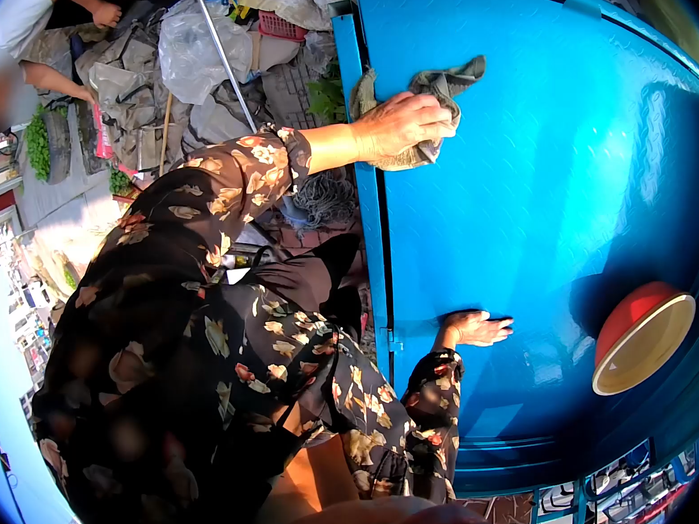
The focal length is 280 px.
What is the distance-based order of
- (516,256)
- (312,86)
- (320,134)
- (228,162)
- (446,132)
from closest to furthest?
(228,162), (320,134), (446,132), (516,256), (312,86)

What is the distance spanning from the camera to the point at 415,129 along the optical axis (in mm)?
335

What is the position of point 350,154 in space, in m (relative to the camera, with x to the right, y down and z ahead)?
(0.001, -0.142, 0.346)

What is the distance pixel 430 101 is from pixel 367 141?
0.113m

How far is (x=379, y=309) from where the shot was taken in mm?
655

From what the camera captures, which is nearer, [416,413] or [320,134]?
[320,134]

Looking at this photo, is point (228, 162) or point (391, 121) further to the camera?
point (391, 121)

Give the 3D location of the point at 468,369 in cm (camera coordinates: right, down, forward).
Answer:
(33.3, 30.0, 67.9)

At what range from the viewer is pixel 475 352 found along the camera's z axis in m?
0.629

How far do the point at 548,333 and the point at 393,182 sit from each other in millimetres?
549

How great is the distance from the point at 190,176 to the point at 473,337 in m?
0.619

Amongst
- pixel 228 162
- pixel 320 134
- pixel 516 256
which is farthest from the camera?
pixel 516 256

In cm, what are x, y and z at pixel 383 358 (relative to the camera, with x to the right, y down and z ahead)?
(9.9, 28.2, 76.8)

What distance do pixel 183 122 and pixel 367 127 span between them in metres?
1.077

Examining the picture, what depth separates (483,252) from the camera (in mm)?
478

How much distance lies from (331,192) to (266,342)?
3.068 feet

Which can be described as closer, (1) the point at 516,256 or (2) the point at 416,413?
(2) the point at 416,413

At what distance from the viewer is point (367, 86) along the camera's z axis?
0.349 metres

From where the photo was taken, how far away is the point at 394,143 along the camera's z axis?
1.137 feet

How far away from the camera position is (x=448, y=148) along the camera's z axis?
0.390 meters

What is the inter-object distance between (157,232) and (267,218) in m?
1.136

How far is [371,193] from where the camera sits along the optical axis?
0.490 m

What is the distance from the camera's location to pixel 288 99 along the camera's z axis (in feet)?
2.807
